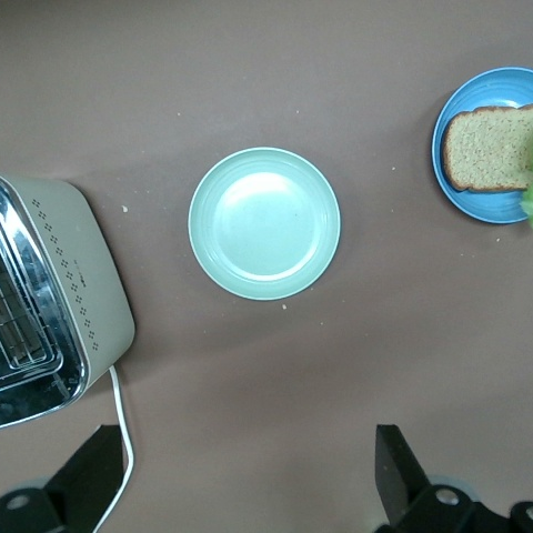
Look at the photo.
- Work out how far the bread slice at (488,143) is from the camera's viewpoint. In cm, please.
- 55.7 centimeters
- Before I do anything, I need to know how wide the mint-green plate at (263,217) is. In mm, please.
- 198 millimeters
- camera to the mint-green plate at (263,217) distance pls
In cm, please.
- 57.9 centimeters
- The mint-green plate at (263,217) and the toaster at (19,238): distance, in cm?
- 28.9 centimeters
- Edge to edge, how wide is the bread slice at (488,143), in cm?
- 11.4 centimeters
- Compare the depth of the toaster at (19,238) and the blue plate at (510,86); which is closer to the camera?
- The toaster
